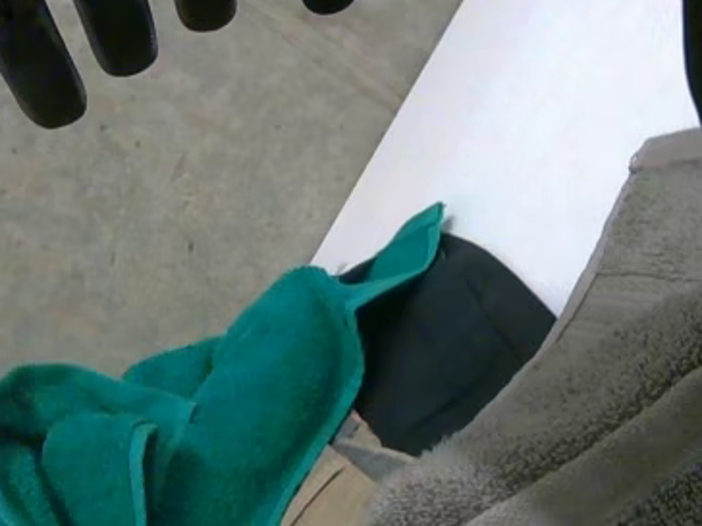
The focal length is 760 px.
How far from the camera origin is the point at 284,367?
1.272ft

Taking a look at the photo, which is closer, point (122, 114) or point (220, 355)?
point (220, 355)

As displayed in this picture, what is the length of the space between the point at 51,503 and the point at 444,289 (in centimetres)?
21.5

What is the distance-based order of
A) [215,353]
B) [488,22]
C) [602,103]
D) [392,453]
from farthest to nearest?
[488,22] > [215,353] > [602,103] > [392,453]

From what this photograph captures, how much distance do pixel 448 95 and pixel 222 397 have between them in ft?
1.07

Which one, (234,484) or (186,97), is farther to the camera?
(186,97)

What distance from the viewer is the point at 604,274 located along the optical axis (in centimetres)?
30.3

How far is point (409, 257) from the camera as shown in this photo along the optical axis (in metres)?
0.44

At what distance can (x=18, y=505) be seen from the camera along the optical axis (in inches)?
12.55

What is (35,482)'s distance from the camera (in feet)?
1.09

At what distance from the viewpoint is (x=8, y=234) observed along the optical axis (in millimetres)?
609

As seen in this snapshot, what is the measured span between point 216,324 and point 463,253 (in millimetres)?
323

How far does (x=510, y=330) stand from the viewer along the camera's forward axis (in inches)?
13.38

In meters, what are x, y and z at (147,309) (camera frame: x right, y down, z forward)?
(-0.176, 0.040, 0.652)

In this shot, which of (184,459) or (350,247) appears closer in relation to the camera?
(184,459)

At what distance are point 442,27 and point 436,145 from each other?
0.20 metres

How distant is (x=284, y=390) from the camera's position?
1.259 feet

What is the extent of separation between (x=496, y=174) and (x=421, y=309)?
101mm

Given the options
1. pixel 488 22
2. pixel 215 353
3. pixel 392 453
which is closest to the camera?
pixel 392 453

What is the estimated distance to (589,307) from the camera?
0.30 meters

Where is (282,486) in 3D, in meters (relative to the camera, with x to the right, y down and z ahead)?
(-0.034, 0.110, 0.368)

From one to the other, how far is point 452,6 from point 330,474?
49.8 centimetres

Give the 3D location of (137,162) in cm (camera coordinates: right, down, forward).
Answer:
(-17.8, -8.4, 63.5)
